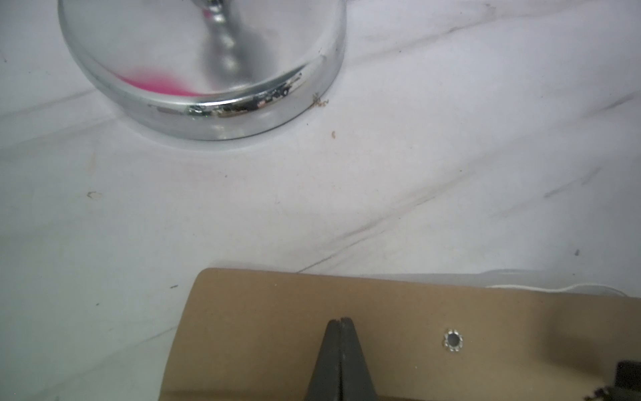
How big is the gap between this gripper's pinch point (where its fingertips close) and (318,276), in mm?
21

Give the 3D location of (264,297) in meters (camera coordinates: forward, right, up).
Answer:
(0.096, -0.029, -0.038)

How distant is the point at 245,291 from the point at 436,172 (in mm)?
110

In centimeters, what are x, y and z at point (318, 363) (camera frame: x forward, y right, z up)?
(7.0, -0.4, -4.7)

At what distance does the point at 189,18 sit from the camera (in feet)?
0.356

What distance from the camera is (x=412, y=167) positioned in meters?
0.122

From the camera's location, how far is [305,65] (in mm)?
121

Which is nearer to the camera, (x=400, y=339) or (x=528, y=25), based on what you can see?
(x=400, y=339)

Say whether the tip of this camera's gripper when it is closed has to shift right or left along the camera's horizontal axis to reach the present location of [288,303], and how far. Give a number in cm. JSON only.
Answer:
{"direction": "left", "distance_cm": 1.9}

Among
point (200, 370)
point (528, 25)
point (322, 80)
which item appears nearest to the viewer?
point (200, 370)

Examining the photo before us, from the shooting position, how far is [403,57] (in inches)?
5.64

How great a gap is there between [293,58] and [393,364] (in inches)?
5.52

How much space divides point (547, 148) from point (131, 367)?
0.228 meters

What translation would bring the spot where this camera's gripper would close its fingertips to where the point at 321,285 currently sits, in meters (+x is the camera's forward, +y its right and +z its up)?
(0.004, -0.005, 0.016)

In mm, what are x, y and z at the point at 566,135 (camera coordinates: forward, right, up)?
(136, 142, 38)

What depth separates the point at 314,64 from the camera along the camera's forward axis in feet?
0.406

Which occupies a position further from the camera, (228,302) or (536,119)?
(536,119)

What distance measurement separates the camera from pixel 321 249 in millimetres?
106

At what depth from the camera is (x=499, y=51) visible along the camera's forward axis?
15.2 centimetres

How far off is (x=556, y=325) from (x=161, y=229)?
182 millimetres

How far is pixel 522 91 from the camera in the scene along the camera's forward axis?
14.3 centimetres

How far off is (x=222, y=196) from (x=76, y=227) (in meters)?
0.063

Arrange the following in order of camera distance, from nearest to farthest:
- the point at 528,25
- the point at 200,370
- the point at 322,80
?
the point at 200,370, the point at 322,80, the point at 528,25

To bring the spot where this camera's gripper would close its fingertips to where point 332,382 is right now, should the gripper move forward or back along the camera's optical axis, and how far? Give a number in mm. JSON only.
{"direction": "back", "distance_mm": 32}

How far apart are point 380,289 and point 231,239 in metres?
0.071

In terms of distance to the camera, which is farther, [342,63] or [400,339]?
[342,63]

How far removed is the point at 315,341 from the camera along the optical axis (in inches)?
3.60
